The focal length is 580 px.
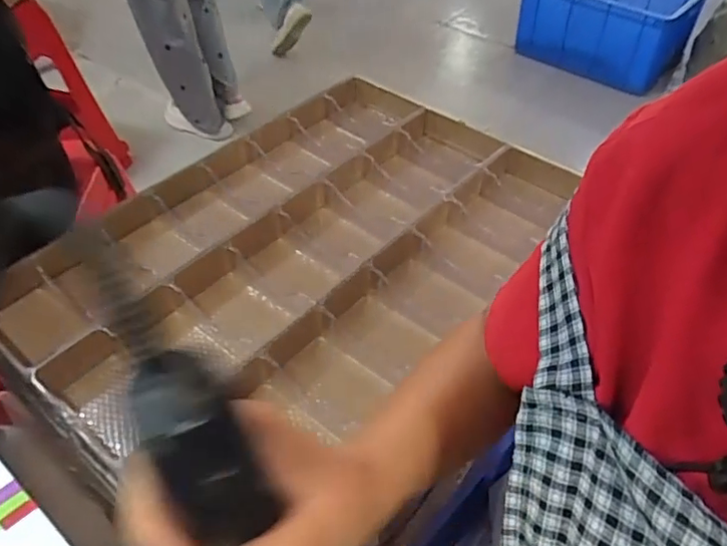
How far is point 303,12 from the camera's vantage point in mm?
2352

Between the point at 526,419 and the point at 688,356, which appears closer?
the point at 688,356

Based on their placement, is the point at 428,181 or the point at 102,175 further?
the point at 102,175

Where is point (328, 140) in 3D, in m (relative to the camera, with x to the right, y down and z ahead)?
(-0.056, -0.215, 0.956)

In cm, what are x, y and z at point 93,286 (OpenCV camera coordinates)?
(-31.1, 1.6, 68.8)

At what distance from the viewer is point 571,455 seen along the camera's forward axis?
26.7cm

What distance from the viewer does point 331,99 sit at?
3.107ft

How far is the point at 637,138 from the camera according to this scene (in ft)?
0.784

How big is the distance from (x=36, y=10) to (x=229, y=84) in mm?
685

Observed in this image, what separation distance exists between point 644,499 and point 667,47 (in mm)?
2471

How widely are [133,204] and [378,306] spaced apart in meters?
0.339

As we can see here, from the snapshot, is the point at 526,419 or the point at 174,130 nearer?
the point at 526,419

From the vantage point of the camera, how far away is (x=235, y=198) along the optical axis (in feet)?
2.709

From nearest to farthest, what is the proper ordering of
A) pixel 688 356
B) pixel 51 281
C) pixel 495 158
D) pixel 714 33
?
pixel 688 356
pixel 51 281
pixel 495 158
pixel 714 33

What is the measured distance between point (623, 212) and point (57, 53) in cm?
169.0

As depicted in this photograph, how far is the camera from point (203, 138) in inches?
84.16

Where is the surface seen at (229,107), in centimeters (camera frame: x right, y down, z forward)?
(-47.4, -58.2, 210.2)

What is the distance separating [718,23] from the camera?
196.7 centimetres

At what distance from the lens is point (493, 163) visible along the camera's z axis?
821 millimetres

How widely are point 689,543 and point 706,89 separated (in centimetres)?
17.4

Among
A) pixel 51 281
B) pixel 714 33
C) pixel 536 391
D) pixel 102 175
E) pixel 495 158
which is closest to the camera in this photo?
pixel 536 391

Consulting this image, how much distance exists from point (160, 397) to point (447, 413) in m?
0.240

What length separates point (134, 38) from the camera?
88.56 inches
